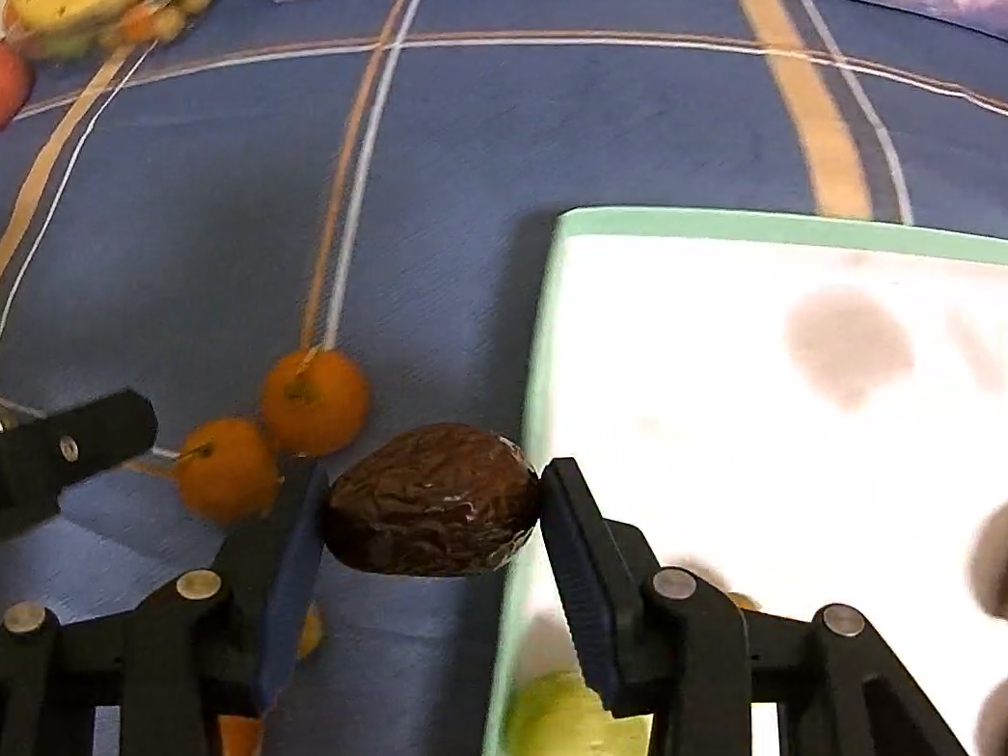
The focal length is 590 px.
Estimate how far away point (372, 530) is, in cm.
10.3
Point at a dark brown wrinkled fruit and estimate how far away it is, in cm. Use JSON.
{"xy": [444, 500], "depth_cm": 10.4}
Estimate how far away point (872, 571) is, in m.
0.14
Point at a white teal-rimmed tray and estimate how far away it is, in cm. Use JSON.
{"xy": [819, 414], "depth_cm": 16.6}
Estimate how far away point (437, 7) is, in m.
0.30
